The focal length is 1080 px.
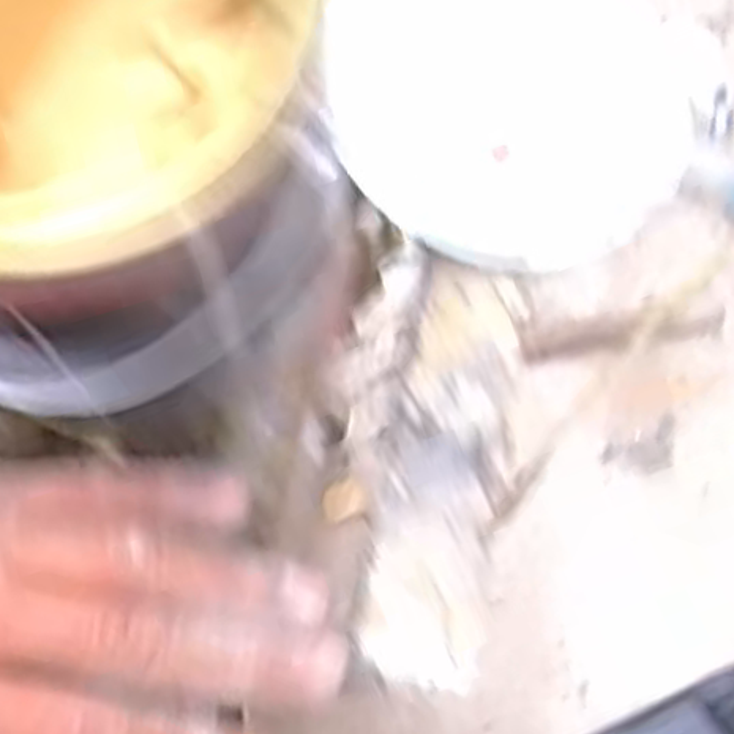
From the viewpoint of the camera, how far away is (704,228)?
1.29 meters

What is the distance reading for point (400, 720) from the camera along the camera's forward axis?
117.5 centimetres

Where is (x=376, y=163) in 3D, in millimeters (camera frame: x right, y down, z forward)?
(3, -75, 399)

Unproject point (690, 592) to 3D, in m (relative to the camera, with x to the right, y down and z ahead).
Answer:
(0.343, 0.242, 1.185)

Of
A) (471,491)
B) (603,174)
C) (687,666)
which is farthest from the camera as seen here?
(687,666)

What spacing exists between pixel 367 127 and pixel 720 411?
0.94m

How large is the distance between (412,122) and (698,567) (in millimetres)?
904

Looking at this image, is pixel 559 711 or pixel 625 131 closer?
pixel 625 131

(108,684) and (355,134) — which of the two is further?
(355,134)

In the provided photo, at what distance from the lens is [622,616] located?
1192 mm

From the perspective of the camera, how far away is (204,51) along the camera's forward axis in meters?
0.36

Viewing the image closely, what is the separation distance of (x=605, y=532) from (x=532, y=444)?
4.92 inches

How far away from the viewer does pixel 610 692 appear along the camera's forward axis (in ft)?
3.80

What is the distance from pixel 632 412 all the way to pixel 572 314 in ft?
0.43

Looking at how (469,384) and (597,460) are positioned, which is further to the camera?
(597,460)

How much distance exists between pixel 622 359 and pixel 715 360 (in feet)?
0.33

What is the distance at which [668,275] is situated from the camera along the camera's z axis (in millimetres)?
1287

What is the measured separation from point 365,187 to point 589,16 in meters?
0.12

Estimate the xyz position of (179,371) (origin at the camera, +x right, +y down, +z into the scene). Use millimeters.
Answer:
(-55, 1, 309)

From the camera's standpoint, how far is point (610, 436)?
1256 mm

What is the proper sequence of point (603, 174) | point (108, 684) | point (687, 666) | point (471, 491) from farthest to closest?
point (687, 666), point (603, 174), point (471, 491), point (108, 684)

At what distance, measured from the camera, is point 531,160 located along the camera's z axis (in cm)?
42.7

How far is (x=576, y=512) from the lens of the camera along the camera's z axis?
1236mm
